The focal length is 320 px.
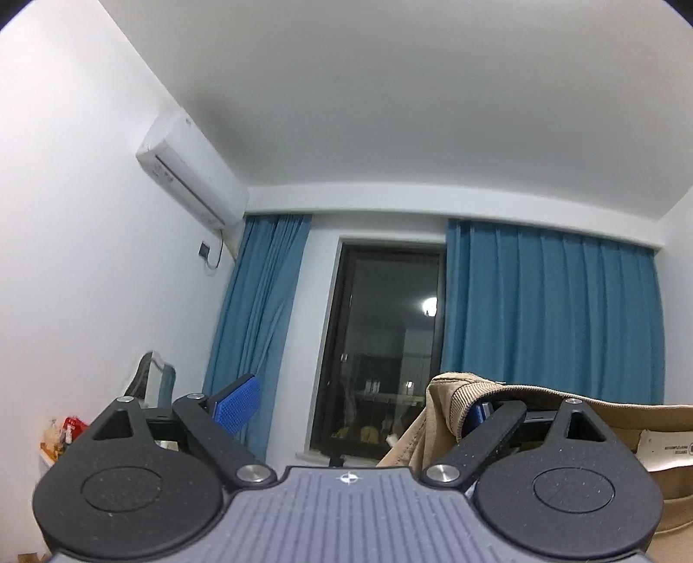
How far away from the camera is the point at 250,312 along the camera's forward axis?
79.94 inches

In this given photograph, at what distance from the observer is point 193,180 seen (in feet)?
4.878

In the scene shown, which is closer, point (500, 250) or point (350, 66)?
point (350, 66)

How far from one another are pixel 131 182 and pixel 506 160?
1943 mm

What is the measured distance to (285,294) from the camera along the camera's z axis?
2.041m

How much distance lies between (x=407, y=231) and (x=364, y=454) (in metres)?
1.434

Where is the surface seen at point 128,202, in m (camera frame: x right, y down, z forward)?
(-1.059, -0.457, 1.219)

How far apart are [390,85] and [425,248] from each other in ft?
3.623

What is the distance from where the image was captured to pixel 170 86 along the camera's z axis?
1210 millimetres

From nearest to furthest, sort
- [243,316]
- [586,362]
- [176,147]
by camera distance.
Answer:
1. [176,147]
2. [586,362]
3. [243,316]

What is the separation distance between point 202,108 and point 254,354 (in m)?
1.502

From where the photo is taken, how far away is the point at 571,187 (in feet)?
5.052

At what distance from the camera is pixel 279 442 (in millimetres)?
1856

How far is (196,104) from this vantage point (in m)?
1.359

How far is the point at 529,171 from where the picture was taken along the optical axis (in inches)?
60.69

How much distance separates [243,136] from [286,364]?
4.643 feet

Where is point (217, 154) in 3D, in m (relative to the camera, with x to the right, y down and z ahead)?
(-0.762, -0.819, 1.596)

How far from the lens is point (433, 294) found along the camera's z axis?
203.6cm

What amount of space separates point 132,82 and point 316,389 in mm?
2035

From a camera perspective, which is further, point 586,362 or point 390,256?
point 390,256

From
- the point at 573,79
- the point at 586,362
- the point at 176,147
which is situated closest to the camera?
the point at 573,79

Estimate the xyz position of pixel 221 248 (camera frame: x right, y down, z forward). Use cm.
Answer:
(-86.4, -33.6, 202.9)
